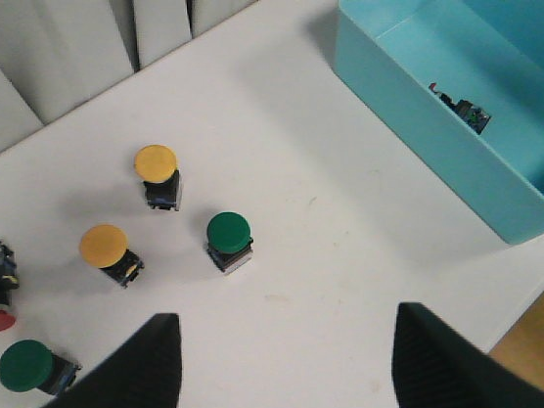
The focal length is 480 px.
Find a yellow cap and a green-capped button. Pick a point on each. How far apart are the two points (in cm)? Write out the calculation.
Yellow cap: pixel (155, 161), depth ≈ 44.7 cm
Green-capped button: pixel (25, 364), depth ≈ 37.6 cm
Gap across the image ≈ 18.3 cm
Depth gap = 44.7 - 37.6 = 7.1 cm
Straight-line distance = sqrt(gap across the image^2 + depth gap^2) = sqrt(18.3^2 + 7.1^2) = 19.6 cm
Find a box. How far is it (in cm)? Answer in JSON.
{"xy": [530, 61], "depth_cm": 61.7}
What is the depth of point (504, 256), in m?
0.52
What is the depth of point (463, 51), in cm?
61.0
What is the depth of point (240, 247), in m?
0.43
